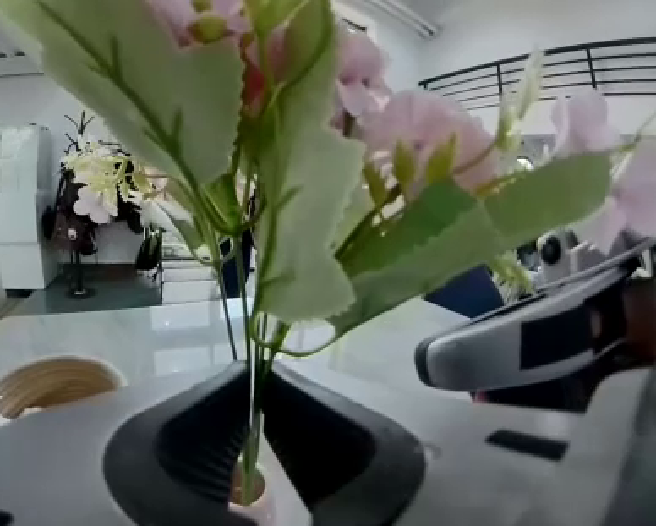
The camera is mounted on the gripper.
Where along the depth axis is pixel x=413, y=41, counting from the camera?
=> 4.3 metres
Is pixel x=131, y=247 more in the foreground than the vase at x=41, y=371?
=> no
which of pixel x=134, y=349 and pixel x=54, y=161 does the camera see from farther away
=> pixel x=54, y=161
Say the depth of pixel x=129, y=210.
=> 2.2 metres
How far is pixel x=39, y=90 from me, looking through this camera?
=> 1.2 metres
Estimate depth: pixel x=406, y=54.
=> 4.3 metres
